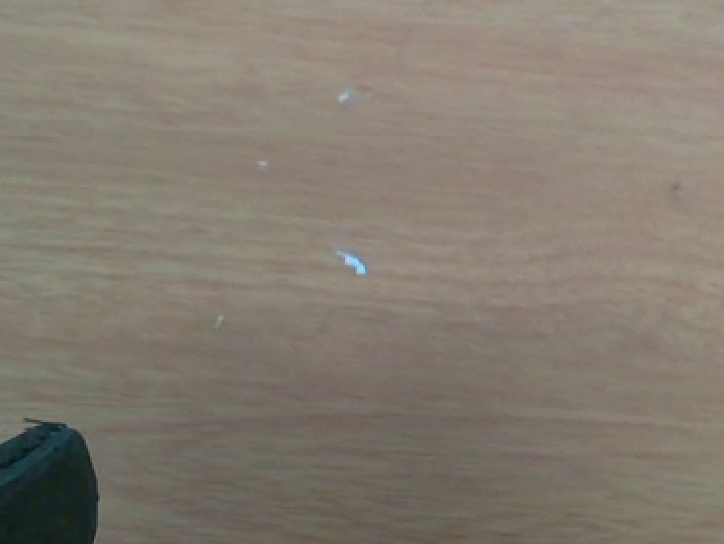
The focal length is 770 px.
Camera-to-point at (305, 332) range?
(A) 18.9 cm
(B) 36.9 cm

A

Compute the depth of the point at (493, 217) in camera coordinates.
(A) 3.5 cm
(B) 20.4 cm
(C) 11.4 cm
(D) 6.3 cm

B

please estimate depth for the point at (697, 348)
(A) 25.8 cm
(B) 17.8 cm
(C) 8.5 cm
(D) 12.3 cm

B

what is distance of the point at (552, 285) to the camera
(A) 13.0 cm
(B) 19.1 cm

B

